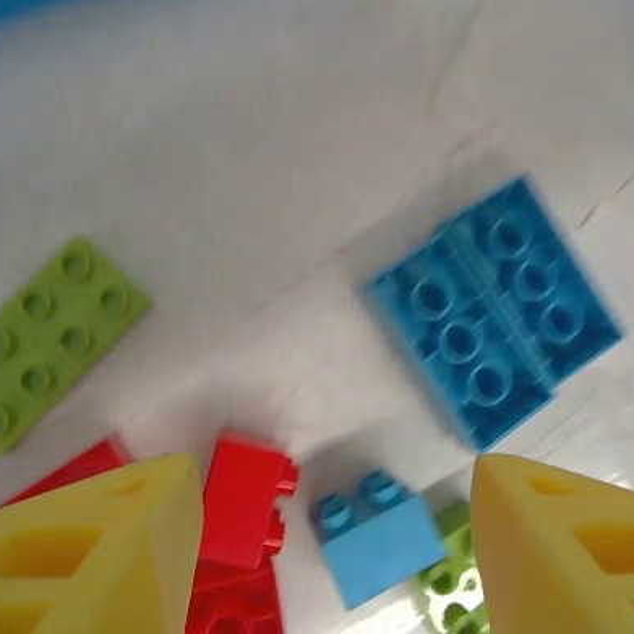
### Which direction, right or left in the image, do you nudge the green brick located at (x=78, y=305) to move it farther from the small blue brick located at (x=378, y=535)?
left

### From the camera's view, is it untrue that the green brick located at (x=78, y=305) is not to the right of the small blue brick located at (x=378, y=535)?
no

